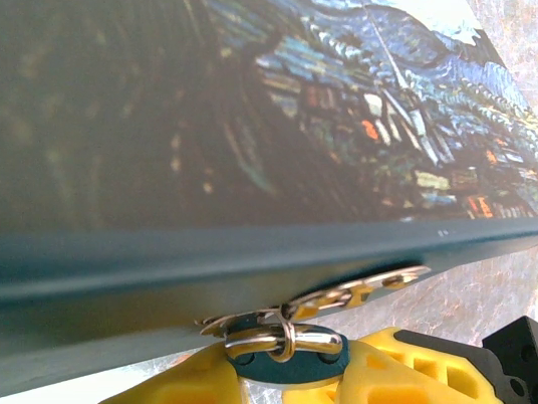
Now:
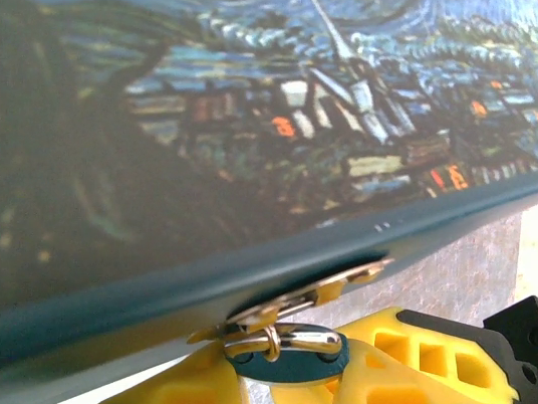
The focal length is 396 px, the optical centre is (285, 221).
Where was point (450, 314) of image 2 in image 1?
[473, 315]
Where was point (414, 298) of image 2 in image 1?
[438, 300]
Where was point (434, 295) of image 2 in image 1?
[457, 296]
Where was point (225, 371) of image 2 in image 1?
on the gripper
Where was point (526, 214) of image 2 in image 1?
out of view
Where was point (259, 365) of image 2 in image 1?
on the gripper
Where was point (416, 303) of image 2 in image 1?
[439, 304]
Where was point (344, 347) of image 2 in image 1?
on the gripper
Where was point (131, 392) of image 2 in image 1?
on the gripper
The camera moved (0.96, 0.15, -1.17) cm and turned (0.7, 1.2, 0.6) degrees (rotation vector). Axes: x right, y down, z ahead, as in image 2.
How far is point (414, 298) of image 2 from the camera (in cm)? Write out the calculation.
In image 1: (438, 300)
Lens distortion: small
Without the rotation = (438, 300) rotated by (-0.7, -1.2, -0.6) degrees = (430, 303)
Disparity in x = 430 - 414 = 16 px
Pixels from centre = 430 - 285 = 145 px
Depth = (focal length * move right - pixels from centre * move ahead) / disparity = (396 * 0.96 - 145 * (-1.17)) / 16 = (380.16 - (-169.65)) / 16 = 549.81 / 16 = 34.4 cm
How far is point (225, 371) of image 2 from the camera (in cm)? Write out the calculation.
In image 1: it moves with the camera, so can't triangulate
Estimated depth ≈ 7.7 cm
